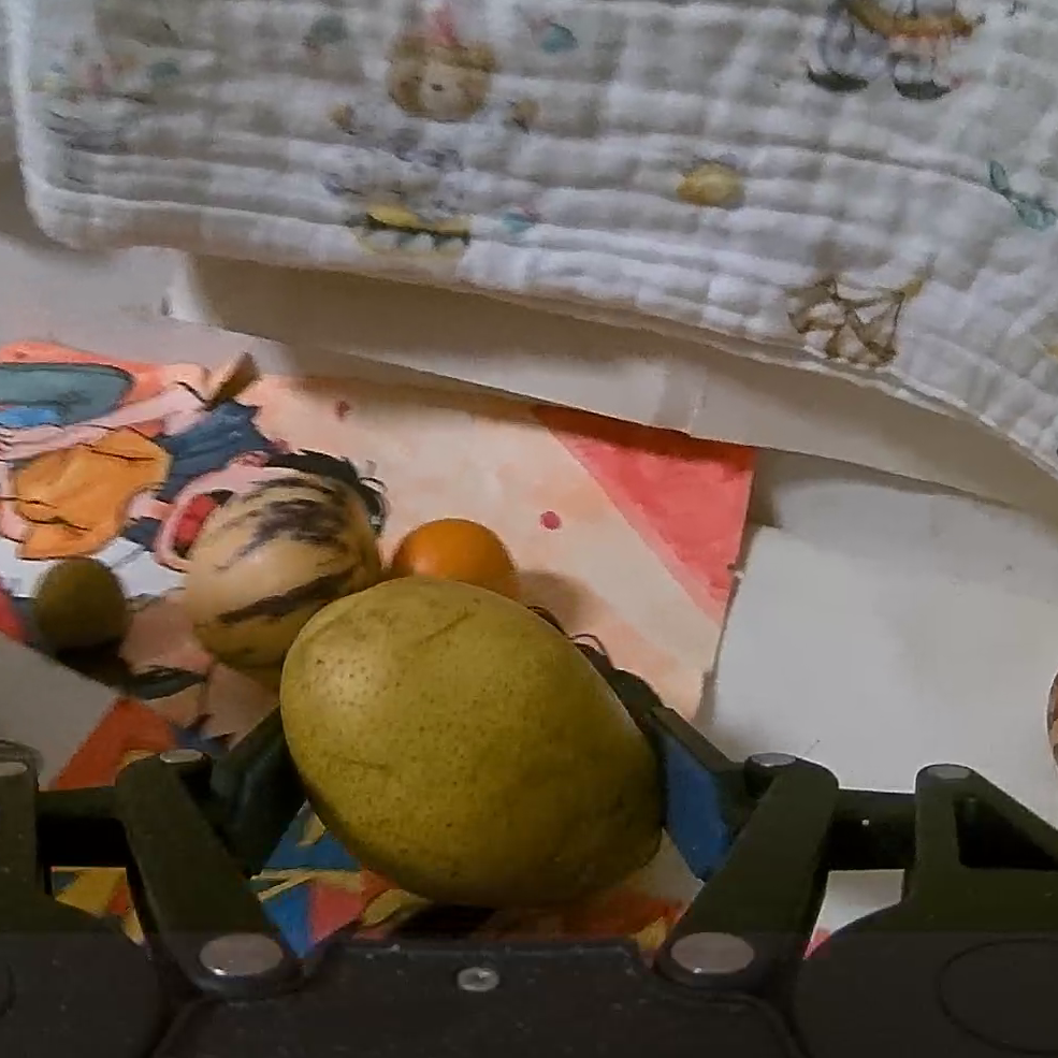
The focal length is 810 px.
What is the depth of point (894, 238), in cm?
17.5
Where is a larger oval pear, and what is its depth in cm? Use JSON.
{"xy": [470, 741], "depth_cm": 10.6}
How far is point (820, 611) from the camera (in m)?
0.227
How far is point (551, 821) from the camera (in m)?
0.107
